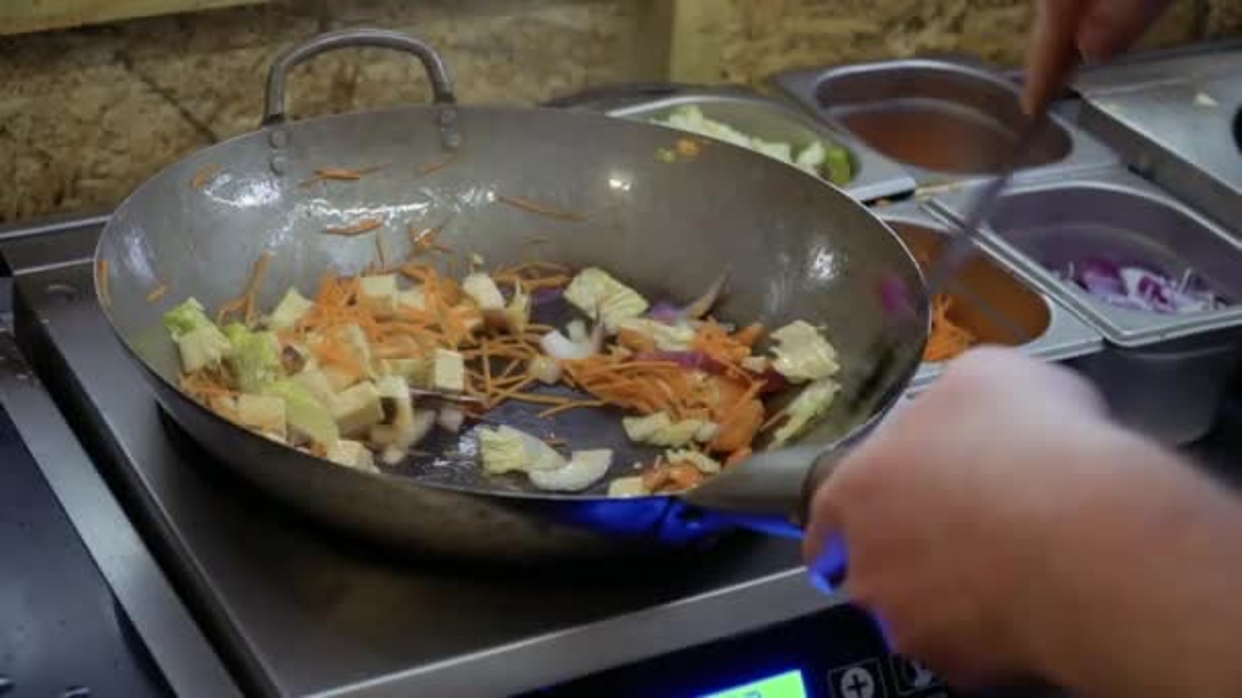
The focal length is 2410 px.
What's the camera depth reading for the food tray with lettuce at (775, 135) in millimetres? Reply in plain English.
Its depth is about 1198 millimetres.
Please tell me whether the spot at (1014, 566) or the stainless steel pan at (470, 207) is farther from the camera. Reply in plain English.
The stainless steel pan at (470, 207) sits farther back.
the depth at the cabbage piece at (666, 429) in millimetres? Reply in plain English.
Around 969 millimetres.
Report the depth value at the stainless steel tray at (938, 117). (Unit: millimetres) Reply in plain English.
About 1285 millimetres from the camera.
